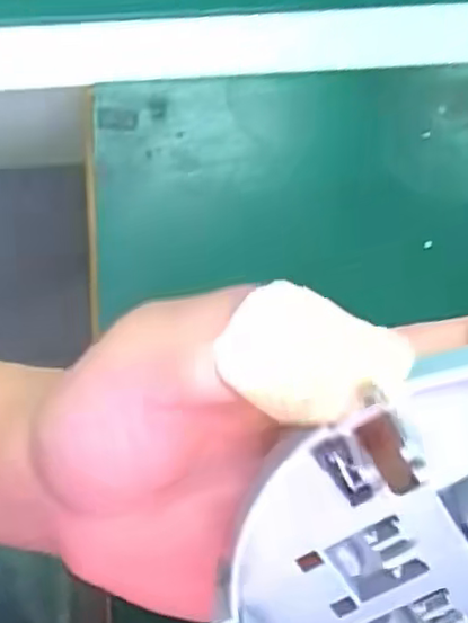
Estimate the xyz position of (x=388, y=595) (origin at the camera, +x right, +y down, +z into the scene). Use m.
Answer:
(0.036, 0.066, 0.165)

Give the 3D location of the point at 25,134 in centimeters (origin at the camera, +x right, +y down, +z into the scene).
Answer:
(-11.1, -9.1, 40.2)

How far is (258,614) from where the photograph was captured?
165mm

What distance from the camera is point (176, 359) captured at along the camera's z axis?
14.8cm

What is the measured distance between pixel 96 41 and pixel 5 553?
0.926ft

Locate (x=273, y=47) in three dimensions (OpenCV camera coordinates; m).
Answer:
(0.020, -0.139, 0.426)

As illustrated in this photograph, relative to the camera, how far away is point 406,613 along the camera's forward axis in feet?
0.548

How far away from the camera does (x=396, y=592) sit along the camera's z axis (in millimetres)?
164

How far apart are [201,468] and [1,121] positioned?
0.925 ft

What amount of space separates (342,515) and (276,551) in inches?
0.68

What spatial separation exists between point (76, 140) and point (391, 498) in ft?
1.007

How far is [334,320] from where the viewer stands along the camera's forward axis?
0.141 m

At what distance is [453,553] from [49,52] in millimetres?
343

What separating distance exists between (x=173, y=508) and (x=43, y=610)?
0.268 metres

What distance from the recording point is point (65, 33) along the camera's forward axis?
15.72 inches

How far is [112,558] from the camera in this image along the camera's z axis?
190 mm

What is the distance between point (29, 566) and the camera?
15.76 inches

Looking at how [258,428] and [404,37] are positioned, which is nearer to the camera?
[258,428]

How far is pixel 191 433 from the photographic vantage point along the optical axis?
16.3cm
